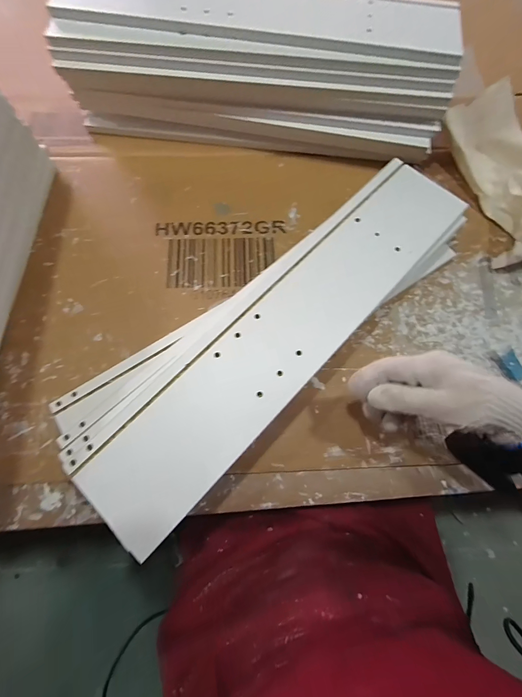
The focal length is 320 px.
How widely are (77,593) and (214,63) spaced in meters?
1.40

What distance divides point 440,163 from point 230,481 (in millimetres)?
592

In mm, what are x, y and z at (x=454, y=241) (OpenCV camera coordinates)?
(287, -159, 476)

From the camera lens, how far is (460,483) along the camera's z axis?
1.233 feet

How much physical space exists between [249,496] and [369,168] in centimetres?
51.4

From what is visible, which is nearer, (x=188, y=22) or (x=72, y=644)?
(x=188, y=22)

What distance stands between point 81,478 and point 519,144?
747mm

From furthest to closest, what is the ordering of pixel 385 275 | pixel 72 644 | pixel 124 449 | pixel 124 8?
pixel 72 644, pixel 124 8, pixel 385 275, pixel 124 449

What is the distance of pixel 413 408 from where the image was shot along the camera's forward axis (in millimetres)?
283

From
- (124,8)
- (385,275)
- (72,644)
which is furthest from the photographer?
(72,644)

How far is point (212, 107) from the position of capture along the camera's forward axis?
0.50 metres

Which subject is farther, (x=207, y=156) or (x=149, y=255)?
(x=207, y=156)

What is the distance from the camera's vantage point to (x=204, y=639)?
13.24 inches

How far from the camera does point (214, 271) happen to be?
46.0 cm

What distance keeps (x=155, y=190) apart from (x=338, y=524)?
1.772 feet

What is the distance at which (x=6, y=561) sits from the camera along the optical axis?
97.7cm

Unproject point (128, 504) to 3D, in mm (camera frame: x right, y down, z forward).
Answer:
(-125, 147, 303)

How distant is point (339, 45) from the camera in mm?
430

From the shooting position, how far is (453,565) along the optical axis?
3.516 ft

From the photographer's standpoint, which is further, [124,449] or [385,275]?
[385,275]

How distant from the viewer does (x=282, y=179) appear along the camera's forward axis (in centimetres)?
51.5

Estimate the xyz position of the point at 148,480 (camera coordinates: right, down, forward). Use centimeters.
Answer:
(-10.9, 12.8, 31.2)

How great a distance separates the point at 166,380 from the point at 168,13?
49.7 centimetres
